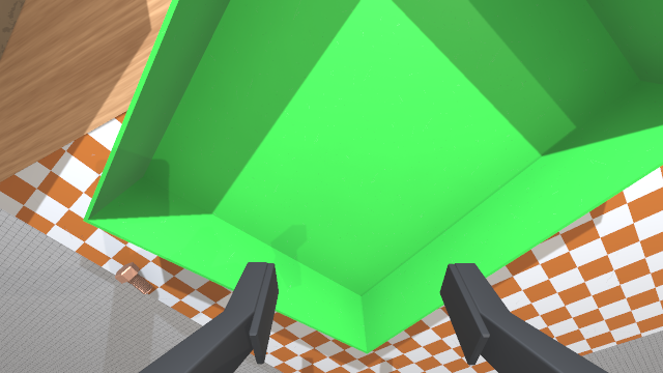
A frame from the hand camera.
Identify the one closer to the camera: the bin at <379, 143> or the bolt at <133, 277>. The bin.
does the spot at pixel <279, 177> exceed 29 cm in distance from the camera Nope.
